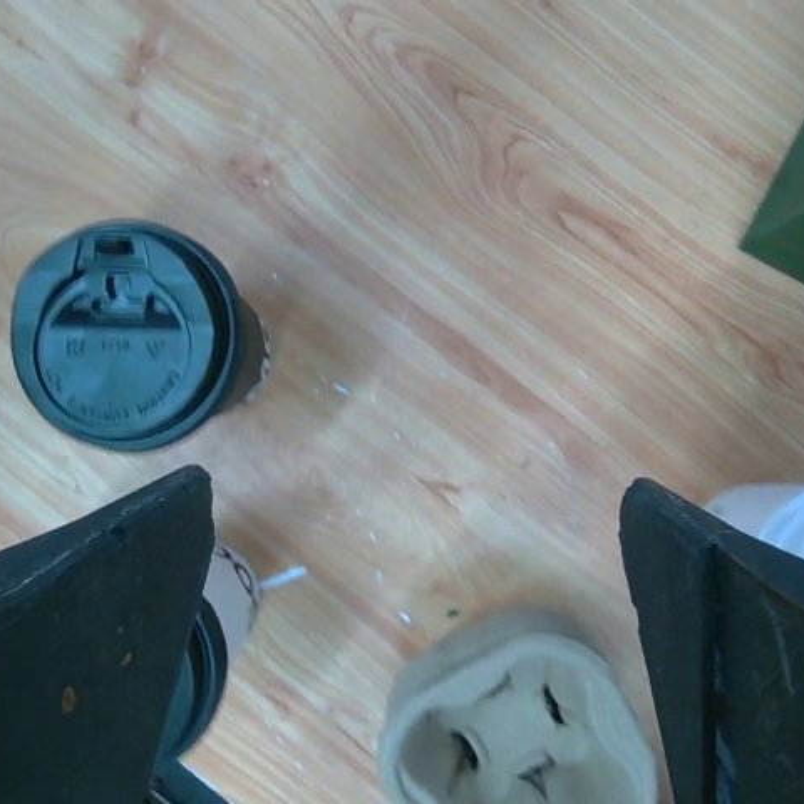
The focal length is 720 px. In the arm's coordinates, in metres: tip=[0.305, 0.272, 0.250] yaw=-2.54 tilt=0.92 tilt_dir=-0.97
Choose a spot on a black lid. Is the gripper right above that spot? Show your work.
Black lid: at (128, 339)
Going straight down, the gripper lands at: (442, 452)
Gap right in the picture: about -0.115 m
Gap up in the picture: about 0.046 m
Picture right, in the arm's axes = (cos(yaw), sin(yaw)) = (cos(-2.54), sin(-2.54)) = (-0.824, -0.566)
Picture up, in the arm's axes = (-sin(yaw), cos(yaw)) = (0.566, -0.824)
Move = gap right * picture right + gap up * picture up = -0.115 * (-0.824, -0.566) + 0.046 * (0.566, -0.824) = (0.121, 0.027) m
Goal = tip + move = (0.305, 0.272) + (0.121, 0.027) = (0.426, 0.299) m
Distance to move = sqrt(0.121^2 + 0.027^2) = 0.124 m
Lined up (within 0.02 m)? 0.124 >= 0.02, so no
